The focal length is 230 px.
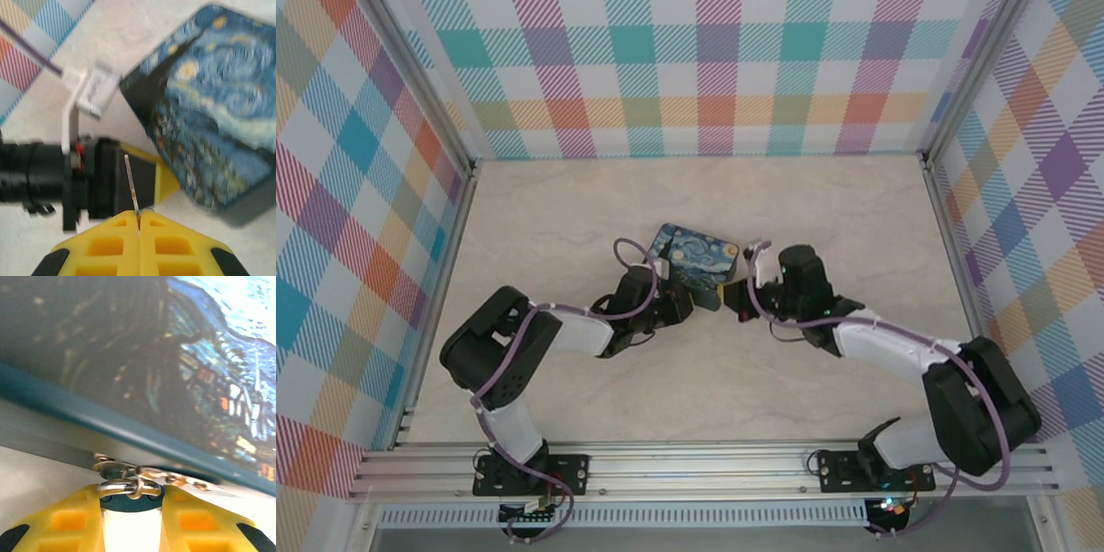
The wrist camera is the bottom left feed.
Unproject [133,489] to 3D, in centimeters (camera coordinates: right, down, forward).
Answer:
(-0.2, 2.7, 8.0)

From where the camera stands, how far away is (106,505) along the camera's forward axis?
73 millimetres

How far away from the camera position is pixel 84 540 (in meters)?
0.06

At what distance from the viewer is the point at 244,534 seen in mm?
58

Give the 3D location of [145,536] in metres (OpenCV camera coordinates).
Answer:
(0.004, 0.065, 0.118)

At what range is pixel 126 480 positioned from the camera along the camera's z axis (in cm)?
8.1

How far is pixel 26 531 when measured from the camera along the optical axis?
5.9 cm

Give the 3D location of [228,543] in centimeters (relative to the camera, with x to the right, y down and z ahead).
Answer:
(2.2, 3.2, 5.6)

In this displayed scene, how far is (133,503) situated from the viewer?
0.08 meters

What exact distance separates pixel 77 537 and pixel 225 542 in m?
0.04

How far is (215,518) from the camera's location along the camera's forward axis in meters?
0.07

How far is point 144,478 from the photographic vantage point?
79 millimetres

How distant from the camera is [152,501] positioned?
0.254 ft
